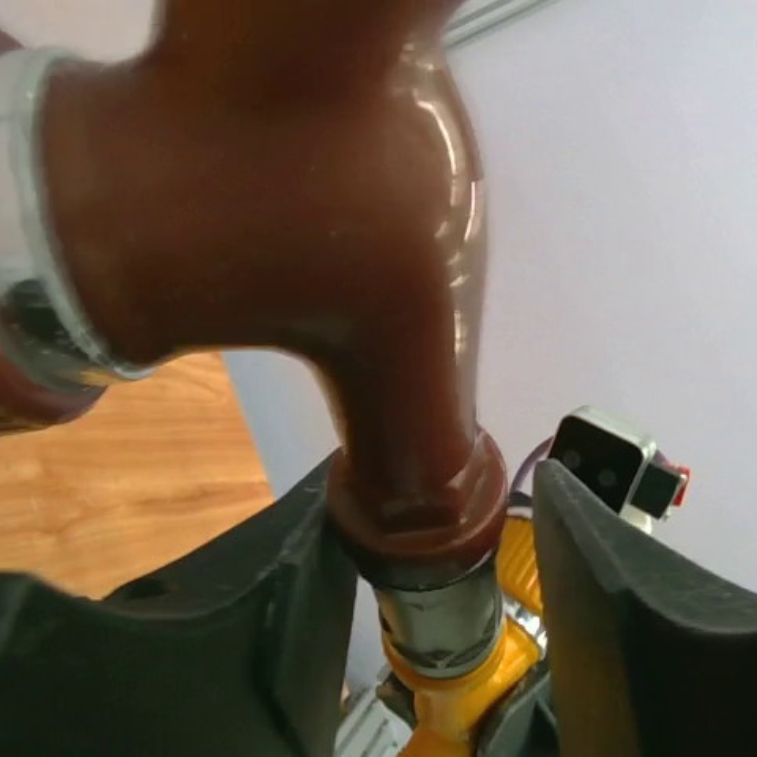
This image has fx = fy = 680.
L/R of the dark reddish-brown faucet @ [62, 220] w.r.t. gripper = Left.
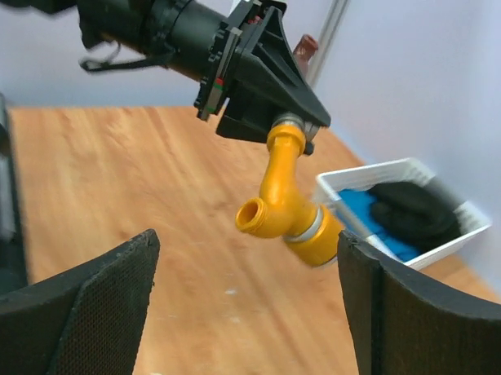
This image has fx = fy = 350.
L/R of the yellow faucet @ [279, 213] w.r.t. gripper = Right.
